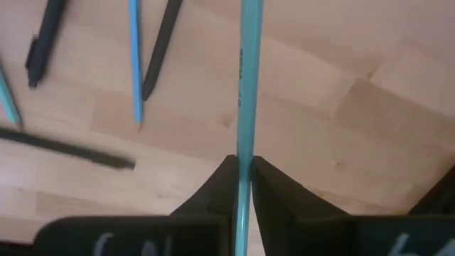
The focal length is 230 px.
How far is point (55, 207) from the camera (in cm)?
26.9
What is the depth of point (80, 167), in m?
0.246
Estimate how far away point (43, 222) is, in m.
0.278
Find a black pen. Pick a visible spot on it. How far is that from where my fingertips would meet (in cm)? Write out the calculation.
Where the fingertips would meet: at (248, 165), depth: about 10.9 cm
Black pen: at (43, 41), depth: about 18.2 cm
Ahead = object depth - fingertip depth = 18.2 - 10.9 = 7.3 cm
Right of the fingertips: about -15.7 cm
Down from the fingertips: about -8.7 cm
Straight-line distance = sqrt(ahead^2 + right^2 + down^2) = sqrt(7.3^2 + (-15.7)^2 + (-8.7)^2) = 19.4 cm
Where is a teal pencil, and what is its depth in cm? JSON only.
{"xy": [11, 114], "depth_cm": 21.0}
